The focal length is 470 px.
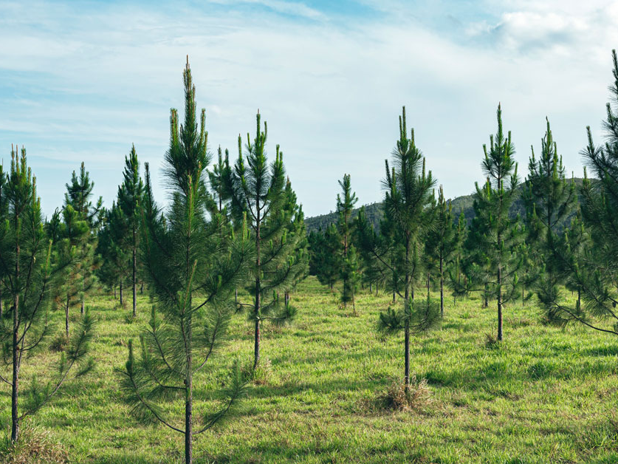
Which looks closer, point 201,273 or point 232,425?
point 201,273

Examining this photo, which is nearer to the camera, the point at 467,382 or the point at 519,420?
the point at 519,420

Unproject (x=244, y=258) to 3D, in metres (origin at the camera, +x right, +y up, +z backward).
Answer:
(-0.89, -0.38, -6.70)

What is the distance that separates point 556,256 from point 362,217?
6.64 m

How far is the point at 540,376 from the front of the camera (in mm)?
11009

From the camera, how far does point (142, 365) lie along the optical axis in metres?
6.30

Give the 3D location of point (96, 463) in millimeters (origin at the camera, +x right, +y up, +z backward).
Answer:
(-3301, -3612, -7601)

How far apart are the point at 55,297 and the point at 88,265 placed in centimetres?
1401

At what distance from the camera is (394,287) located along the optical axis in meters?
10.6

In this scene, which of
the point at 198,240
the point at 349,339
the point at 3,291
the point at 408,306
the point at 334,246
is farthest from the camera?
the point at 334,246

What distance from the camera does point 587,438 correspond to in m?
7.13

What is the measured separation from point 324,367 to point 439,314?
13.6ft

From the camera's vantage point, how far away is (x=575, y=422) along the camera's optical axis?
7.94m

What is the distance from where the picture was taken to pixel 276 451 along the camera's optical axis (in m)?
7.62

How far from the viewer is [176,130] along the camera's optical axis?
6.56 metres

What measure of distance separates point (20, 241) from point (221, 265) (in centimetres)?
346

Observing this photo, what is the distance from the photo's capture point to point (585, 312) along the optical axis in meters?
7.65

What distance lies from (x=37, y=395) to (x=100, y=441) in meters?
1.53

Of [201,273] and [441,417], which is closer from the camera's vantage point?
[201,273]

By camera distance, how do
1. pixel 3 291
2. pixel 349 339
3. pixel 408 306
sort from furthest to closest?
pixel 349 339
pixel 408 306
pixel 3 291

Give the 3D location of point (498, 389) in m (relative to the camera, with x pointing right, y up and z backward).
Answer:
(4.17, -3.46, -10.12)

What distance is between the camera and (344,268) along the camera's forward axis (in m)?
26.1

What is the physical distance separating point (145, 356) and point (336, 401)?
16.6 feet
